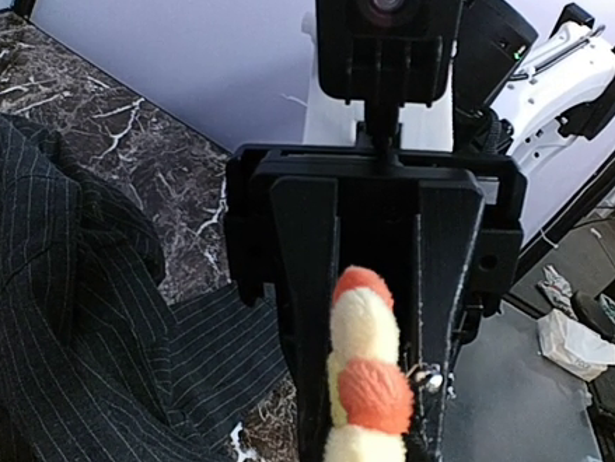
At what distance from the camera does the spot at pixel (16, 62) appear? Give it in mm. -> 564
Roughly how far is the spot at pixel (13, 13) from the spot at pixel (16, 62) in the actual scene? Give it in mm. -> 156
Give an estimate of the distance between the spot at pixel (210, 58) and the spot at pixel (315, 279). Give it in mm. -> 663
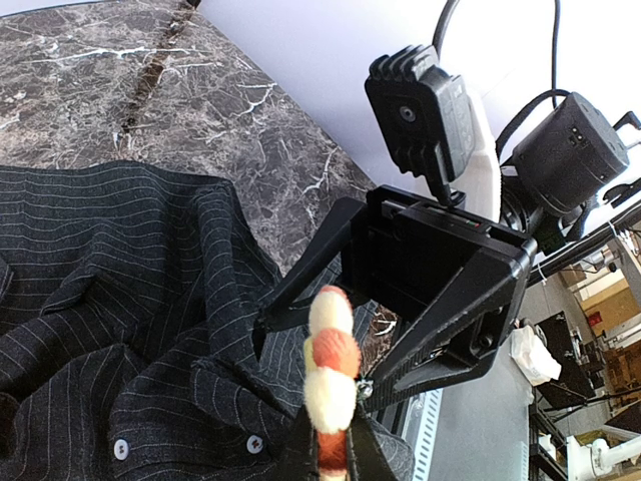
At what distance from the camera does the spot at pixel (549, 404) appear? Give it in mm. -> 2737
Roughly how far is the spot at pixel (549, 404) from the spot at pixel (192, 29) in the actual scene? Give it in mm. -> 4073
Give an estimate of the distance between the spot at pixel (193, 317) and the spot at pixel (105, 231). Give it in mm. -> 98
